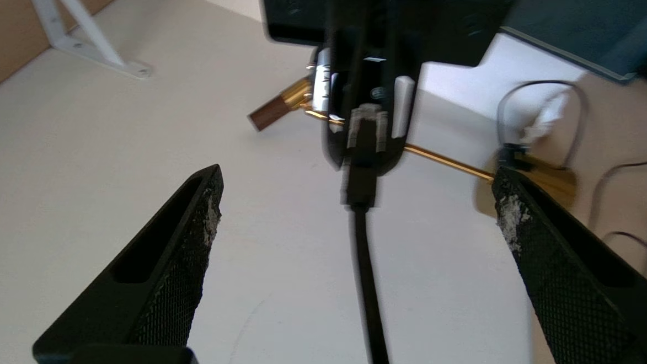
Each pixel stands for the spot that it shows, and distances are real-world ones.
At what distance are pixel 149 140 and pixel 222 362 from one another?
0.360 metres

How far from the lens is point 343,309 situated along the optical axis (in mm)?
476

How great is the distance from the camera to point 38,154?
1.714 feet

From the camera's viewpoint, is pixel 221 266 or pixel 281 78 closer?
pixel 221 266

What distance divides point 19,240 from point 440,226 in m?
0.593

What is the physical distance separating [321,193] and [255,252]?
5.82 inches

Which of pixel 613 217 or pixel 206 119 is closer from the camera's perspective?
pixel 613 217

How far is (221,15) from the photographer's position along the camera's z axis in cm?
80.6

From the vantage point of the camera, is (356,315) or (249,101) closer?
(356,315)

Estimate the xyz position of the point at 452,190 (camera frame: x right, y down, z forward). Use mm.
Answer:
(231, 15, 648)

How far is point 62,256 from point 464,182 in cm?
63.3

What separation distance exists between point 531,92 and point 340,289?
1.797 ft

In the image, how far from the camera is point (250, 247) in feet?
1.650

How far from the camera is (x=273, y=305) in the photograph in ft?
1.512

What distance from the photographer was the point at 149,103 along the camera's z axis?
622 millimetres

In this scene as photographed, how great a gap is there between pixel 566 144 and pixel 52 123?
2.744 feet

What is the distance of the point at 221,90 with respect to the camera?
674 millimetres

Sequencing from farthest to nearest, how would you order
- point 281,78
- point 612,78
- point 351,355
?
point 281,78 → point 612,78 → point 351,355

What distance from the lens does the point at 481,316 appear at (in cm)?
51.5

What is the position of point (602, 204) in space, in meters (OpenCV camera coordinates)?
(0.381, 0.031, 0.486)

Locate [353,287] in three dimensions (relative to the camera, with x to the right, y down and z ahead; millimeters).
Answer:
(40, 145, 497)

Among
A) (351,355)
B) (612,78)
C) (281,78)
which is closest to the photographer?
(351,355)

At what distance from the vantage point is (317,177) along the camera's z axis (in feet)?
1.983
